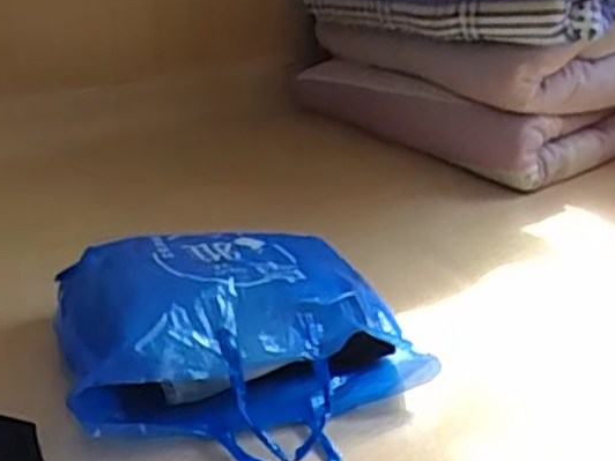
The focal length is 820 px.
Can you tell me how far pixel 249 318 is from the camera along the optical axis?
3.023ft

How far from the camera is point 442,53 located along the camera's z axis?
1.512m

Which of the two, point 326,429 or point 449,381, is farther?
point 449,381

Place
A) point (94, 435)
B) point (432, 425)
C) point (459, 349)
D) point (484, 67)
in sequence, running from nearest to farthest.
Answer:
point (94, 435), point (432, 425), point (459, 349), point (484, 67)

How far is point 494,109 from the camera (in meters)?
1.530

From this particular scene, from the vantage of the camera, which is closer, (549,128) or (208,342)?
(208,342)

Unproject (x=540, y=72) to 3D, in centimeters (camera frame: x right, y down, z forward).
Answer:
(40.0, -27.2, 145.8)

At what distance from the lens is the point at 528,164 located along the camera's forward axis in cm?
151.5

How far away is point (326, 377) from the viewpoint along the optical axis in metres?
1.012

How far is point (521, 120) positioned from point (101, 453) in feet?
3.303

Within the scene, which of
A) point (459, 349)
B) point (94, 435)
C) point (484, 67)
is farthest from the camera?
point (484, 67)

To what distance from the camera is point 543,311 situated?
45.52 inches

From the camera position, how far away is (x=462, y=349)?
108.7 cm

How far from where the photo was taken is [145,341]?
2.811 ft

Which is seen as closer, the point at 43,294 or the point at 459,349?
the point at 459,349

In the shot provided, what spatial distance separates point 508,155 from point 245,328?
0.763m

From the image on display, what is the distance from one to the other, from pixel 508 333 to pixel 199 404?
0.429 metres

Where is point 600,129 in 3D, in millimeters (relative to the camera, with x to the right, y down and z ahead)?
(565, -193, 1639)

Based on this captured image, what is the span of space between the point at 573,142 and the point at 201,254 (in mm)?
872

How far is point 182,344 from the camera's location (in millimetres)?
873

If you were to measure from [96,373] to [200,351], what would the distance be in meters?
0.116

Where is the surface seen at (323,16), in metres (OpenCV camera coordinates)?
(0.031, -0.446, 1.739)

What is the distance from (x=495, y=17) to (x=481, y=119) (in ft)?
0.596
